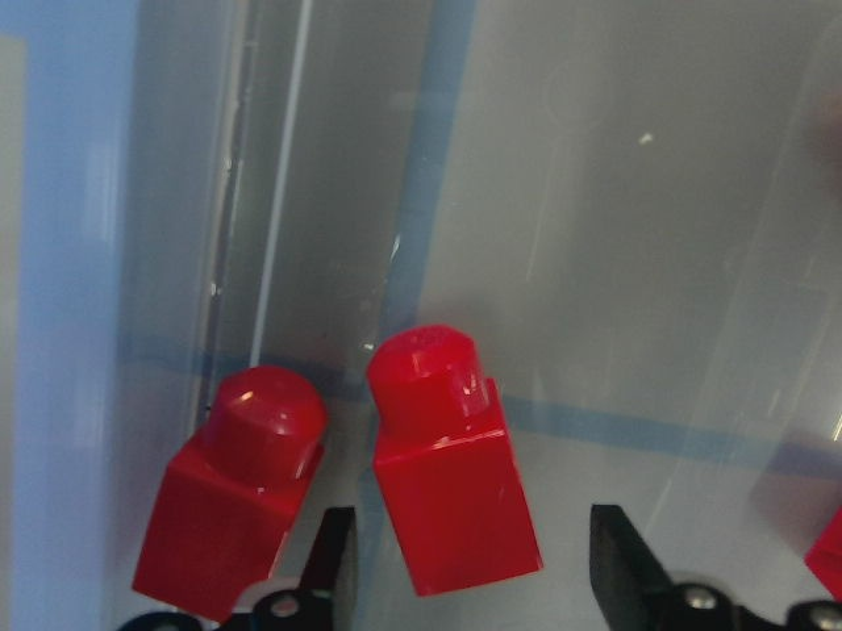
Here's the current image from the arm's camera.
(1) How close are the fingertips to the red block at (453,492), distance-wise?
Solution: approximately 2.9 cm
